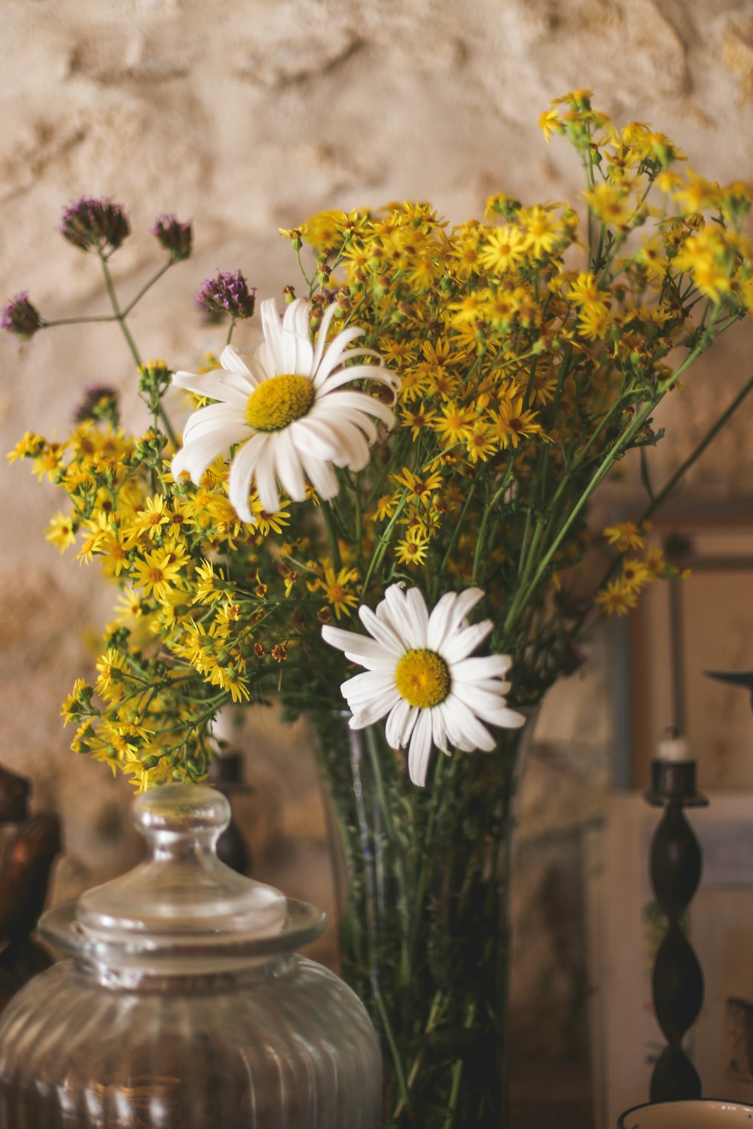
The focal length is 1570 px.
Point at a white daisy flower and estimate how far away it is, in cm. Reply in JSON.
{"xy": [285, 411], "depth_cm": 66.1}
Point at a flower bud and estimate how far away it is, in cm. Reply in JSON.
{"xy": [95, 225], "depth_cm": 77.3}
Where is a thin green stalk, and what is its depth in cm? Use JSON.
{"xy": [597, 480], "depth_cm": 69.0}
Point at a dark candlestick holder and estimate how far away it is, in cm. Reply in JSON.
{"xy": [676, 943], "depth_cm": 82.4}
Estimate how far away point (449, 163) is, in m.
0.983
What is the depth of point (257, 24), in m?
0.971
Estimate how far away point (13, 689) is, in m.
0.989
